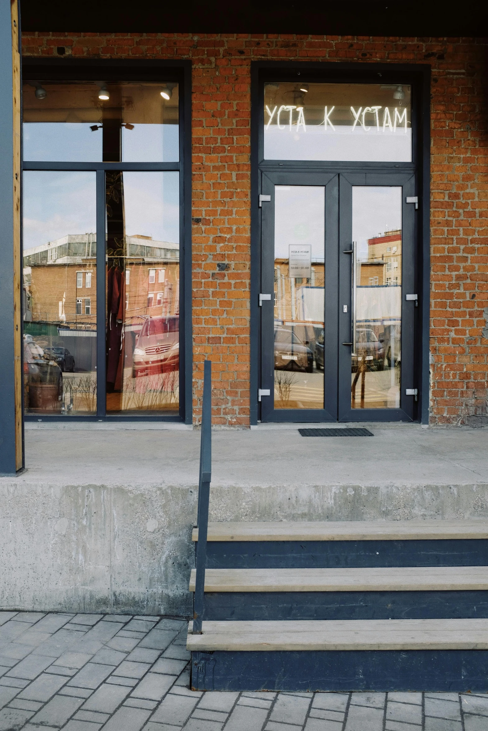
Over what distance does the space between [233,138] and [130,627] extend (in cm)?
381

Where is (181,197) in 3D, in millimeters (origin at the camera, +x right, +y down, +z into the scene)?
(-545, -1459, 5371)

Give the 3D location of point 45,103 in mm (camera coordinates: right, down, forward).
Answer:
(-1729, -2279, 5391)

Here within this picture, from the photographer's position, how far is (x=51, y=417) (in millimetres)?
5430

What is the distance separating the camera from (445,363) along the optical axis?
5332 millimetres

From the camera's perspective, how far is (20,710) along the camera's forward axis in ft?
8.17

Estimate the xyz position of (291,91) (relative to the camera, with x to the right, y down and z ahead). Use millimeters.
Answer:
(409, -2366, 5355)

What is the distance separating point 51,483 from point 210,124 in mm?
3268

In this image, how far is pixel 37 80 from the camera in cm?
534

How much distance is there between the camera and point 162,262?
17.8 feet

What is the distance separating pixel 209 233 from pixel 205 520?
315 cm

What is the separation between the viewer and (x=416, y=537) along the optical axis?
3104 millimetres

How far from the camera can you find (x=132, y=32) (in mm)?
5129

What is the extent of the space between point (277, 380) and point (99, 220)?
6.84 feet

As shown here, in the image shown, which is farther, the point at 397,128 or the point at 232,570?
the point at 397,128

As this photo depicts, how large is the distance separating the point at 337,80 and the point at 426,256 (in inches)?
67.3

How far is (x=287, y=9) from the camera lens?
16.0 feet

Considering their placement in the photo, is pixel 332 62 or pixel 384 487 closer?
pixel 384 487

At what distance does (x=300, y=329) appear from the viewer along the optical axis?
5391mm

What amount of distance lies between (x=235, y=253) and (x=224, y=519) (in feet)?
8.34

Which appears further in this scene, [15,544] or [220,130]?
[220,130]
